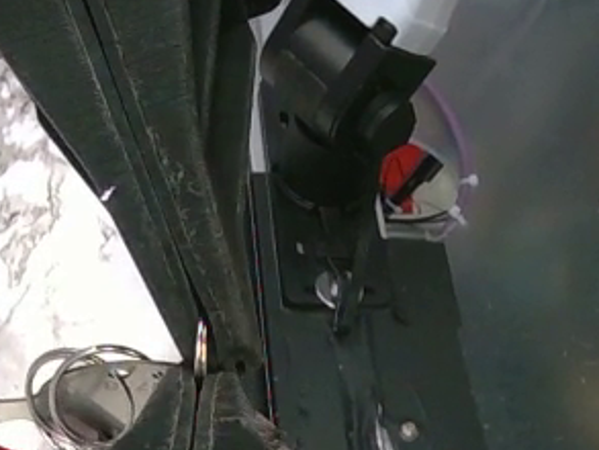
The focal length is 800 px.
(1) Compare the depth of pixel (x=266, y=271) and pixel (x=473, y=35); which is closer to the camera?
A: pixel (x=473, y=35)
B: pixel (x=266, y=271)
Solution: B
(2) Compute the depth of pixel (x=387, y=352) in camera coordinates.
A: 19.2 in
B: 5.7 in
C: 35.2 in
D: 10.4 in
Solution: A
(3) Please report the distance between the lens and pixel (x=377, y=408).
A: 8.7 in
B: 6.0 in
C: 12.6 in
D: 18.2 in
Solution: D
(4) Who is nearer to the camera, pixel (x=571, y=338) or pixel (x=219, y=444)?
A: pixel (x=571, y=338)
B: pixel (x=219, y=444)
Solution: B
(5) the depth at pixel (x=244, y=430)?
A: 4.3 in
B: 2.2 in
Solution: A
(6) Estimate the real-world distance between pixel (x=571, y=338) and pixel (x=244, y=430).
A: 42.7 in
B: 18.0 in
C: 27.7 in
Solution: B
